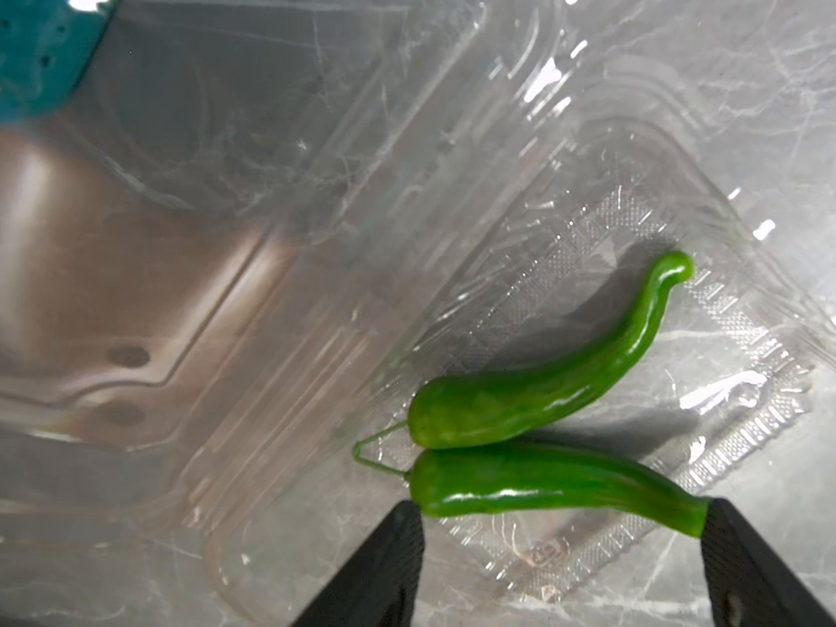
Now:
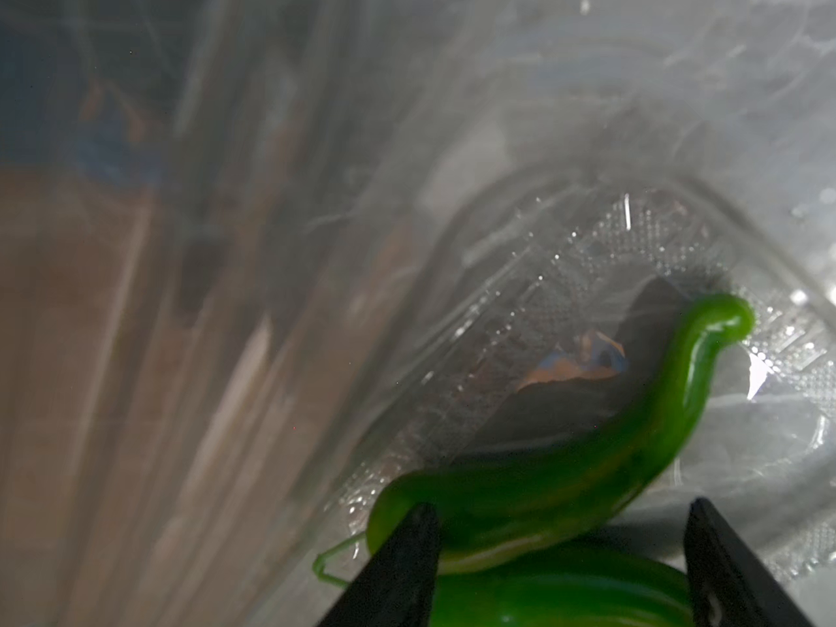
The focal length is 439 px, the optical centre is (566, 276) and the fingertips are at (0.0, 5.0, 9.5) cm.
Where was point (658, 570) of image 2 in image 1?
[620, 460]
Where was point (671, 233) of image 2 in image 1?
[646, 214]
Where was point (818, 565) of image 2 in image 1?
[733, 468]
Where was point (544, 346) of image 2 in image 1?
[554, 288]
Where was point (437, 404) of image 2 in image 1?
[470, 330]
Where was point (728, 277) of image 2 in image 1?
[679, 246]
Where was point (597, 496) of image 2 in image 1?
[583, 394]
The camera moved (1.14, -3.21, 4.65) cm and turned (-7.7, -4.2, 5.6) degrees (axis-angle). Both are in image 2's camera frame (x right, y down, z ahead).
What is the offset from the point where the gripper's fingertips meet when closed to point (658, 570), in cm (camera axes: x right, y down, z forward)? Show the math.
Same point in image 1: (620, 460)
Lens distortion: small
Corrected for the turn = (620, 460) rotated by (7.7, 4.2, -5.6) degrees = (664, 389)
Disparity in y = 389 - 570 = -181 px
Pixels from centre = 389 - 276 = 113 px
Depth = (focal length * move down - pixels from centre * move ahead) / disparity = (439 * (-3.21) - 113 * 4.65) / (-181) = (-1409.19 - 525.45) / (-181) = -1934.64 / (-181) = 10.7 cm
Right of the camera: about 2.2 cm
Down from the camera: about 6.7 cm
Offset = (right, down, depth) - fingertips = (2.2, 6.7, 10.7) - (0.0, 5.0, 9.5) = (2.2, 1.7, 1.2) cm
If I closed now, would that point be between the fingertips? no
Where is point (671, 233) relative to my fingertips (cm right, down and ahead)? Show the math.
Same point in image 1: (646, 214)
Lens distortion: small
Corrected for the turn = (646, 214) rotated by (7.7, 4.2, -5.6) degrees = (673, 141)
Disparity in y = 141 - 233 = -92 px
Pixels from centre = 141 - 276 = -135 px
Depth = (focal length * move down - pixels from centre * move ahead) / disparity = (439 * (-3.21) - (-135) * 4.65) / (-92) = (-1409.19 - (-627.75)) / (-92) = -781.44 / (-92) = 8.5 cm
Right of the camera = (x - centre x) * depth / focal length = (671 - 566) * 8.5 / 439 = 2.0 cm
Down from the camera = (y - centre y) * depth / focal length = (233 - 276) * 8.5 / 439 = -0.8 cm
Offset = (right, down, depth) - fingertips = (2.0, -0.8, 8.5) - (0.0, 5.0, 9.5) = (2.0, -5.8, -1.0) cm
If I closed now, would that point be between the fingertips? no
